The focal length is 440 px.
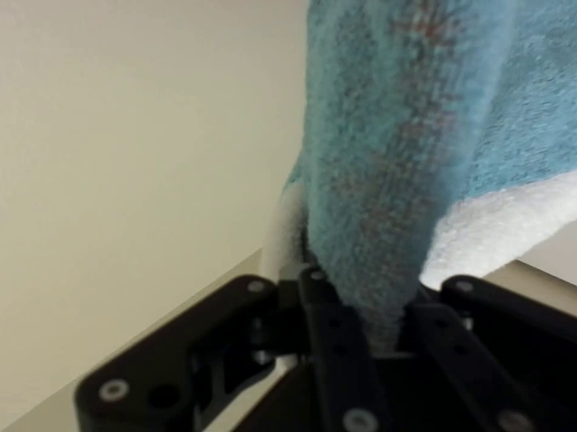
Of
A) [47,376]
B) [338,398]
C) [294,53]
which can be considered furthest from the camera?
[294,53]

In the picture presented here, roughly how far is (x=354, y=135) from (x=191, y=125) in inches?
23.98

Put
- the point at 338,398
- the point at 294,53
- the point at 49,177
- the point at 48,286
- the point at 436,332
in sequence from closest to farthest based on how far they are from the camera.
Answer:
the point at 338,398, the point at 436,332, the point at 49,177, the point at 48,286, the point at 294,53

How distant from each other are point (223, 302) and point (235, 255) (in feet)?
2.691

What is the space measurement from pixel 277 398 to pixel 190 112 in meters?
0.633

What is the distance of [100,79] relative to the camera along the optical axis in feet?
1.752

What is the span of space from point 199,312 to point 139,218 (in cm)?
60.4

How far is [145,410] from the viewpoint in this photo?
0.081 meters

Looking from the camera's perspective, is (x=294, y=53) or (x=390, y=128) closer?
(x=390, y=128)

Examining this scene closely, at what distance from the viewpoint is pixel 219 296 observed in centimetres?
11.5

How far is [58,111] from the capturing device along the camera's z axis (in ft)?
1.666

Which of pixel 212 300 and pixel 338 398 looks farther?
pixel 212 300

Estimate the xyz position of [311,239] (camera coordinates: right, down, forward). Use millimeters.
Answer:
(7, 7, 131)

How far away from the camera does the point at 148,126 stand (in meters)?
0.619

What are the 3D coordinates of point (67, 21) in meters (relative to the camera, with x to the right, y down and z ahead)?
(-0.248, -0.218, 0.478)

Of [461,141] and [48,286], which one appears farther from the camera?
[48,286]

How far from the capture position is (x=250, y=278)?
124mm

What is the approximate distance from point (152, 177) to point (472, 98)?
2.016ft

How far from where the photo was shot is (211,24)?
2.080ft

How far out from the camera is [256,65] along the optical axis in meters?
0.742

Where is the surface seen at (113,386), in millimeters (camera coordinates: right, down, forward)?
(-34, 33, 83)

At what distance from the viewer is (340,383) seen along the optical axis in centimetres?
7.8

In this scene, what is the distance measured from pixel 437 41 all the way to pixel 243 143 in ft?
2.349
